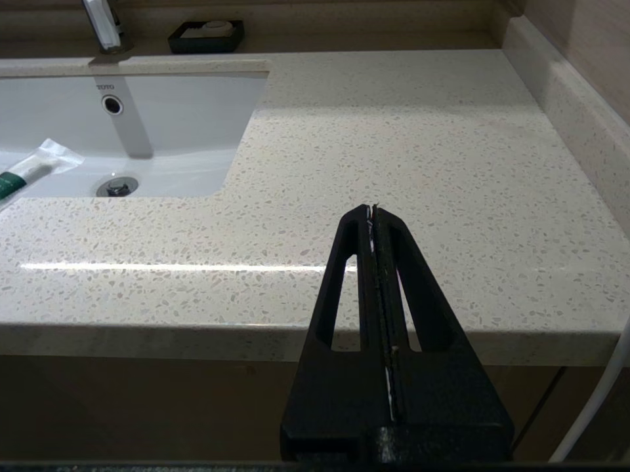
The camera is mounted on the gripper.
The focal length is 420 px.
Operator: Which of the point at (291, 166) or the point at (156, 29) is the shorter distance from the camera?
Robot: point at (291, 166)
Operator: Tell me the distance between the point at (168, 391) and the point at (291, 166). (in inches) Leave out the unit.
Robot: 8.0
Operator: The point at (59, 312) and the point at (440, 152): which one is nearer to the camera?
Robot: point at (59, 312)
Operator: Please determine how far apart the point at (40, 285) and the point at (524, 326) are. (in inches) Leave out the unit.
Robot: 12.0
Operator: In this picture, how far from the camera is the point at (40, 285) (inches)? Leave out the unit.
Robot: 11.3
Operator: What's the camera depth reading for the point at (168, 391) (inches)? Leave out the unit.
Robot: 12.9
